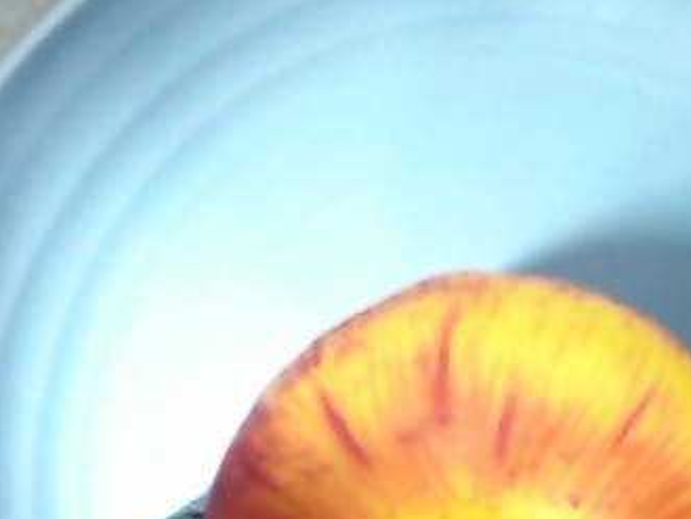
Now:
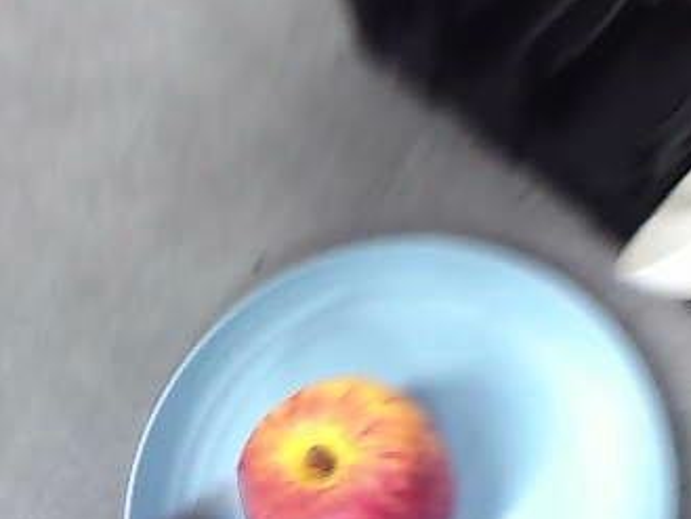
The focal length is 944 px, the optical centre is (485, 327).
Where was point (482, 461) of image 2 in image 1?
hidden
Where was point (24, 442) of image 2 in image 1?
out of view
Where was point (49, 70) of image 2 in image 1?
out of view
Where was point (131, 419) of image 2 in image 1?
out of view
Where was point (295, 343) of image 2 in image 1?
[240, 87]
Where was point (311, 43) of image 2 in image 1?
out of view
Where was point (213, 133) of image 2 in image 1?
out of view
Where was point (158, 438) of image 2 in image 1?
out of view
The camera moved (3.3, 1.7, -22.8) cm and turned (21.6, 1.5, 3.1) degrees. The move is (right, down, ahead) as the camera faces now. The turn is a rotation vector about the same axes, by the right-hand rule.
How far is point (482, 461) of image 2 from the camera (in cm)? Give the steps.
Match in image 1: hidden, so can't triangulate
Depth by eye ≈ 37.1 cm
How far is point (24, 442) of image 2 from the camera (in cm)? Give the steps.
Match in image 1: out of view, so can't triangulate
Depth by eye ≈ 39.3 cm
